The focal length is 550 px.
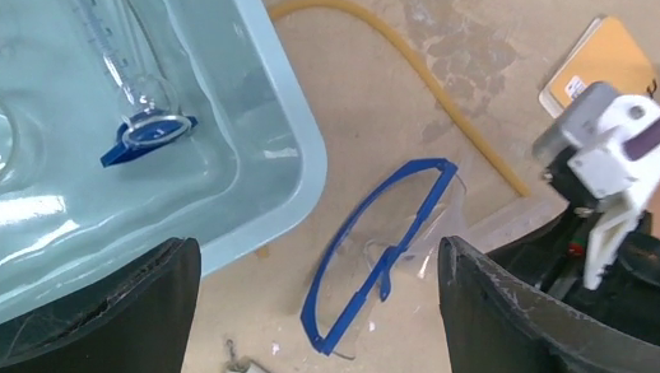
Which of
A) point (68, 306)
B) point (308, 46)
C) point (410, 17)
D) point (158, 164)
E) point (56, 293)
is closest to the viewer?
point (68, 306)

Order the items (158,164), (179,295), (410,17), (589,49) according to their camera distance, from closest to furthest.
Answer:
(179,295) → (158,164) → (410,17) → (589,49)

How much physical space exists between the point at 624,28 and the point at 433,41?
202mm

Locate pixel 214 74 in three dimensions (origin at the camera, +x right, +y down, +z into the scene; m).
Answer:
(-0.061, -0.060, 0.292)

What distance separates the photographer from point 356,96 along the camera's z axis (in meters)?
0.394

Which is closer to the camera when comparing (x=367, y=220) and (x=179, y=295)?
(x=179, y=295)

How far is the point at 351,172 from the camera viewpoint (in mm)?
392

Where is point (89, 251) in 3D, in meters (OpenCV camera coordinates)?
(-0.141, 0.038, 0.328)

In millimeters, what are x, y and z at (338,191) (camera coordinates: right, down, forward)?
(6, 3, 389)

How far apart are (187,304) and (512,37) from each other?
0.384m

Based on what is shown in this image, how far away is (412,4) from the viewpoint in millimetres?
409

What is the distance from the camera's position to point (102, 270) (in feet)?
1.077

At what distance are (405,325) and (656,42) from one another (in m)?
0.355

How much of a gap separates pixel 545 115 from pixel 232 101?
288 millimetres

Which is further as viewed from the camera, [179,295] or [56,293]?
[56,293]

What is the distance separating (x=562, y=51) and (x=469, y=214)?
16.7cm

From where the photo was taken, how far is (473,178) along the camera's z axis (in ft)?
1.400

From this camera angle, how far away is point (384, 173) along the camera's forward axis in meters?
0.401

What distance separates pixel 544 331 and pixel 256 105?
18.8cm

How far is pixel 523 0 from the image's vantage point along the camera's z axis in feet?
1.454

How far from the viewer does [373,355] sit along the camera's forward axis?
0.398 meters

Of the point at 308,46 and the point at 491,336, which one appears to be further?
the point at 308,46

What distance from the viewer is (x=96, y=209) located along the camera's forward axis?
1.090ft
